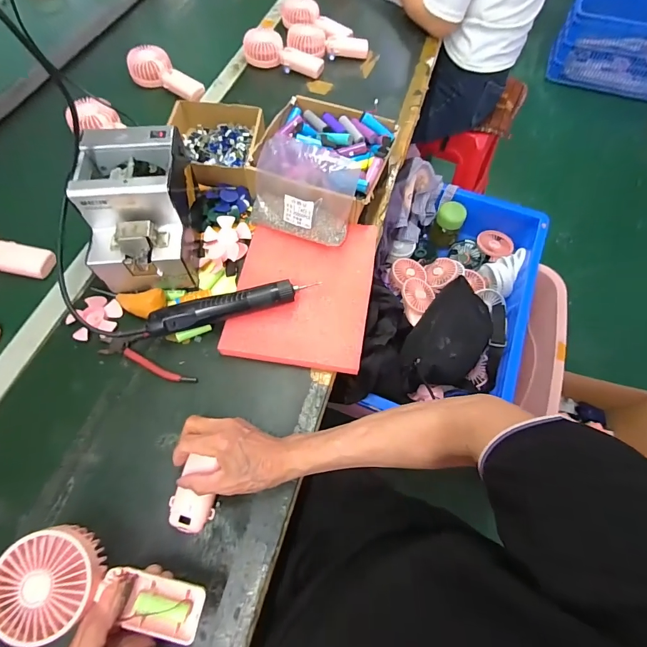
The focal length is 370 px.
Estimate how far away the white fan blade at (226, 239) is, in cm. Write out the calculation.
Endpoints: (202, 238), (251, 238)
Real size ~ 7.9 cm
Size in the image = 251 - 202 = 49 px
Depth = focal length * real size / size in the image = 370 * 7.9 / 49 = 59.7 cm
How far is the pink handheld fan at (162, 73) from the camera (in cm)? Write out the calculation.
Endpoints: (126, 63), (203, 85)
Real size ~ 17.0 cm
Size in the image = sqrt((203 - 126)**2 + (85 - 63)**2) = 80 px
Depth = focal length * real size / size in the image = 370 * 17.0 / 80 = 78.6 cm
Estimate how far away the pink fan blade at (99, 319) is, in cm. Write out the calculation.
Endpoints: (66, 324), (119, 303)
Real size ~ 8.2 cm
Size in the image = sqrt((119 - 66)**2 + (324 - 303)**2) = 57 px
Depth = focal length * real size / size in the image = 370 * 8.2 / 57 = 53.2 cm
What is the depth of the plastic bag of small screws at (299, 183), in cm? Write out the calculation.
Endpoints: (256, 170), (355, 200)
Real size ~ 15.7 cm
Size in the image = sqrt((355 - 256)**2 + (200 - 170)**2) = 103 px
Depth = focal length * real size / size in the image = 370 * 15.7 / 103 = 56.4 cm
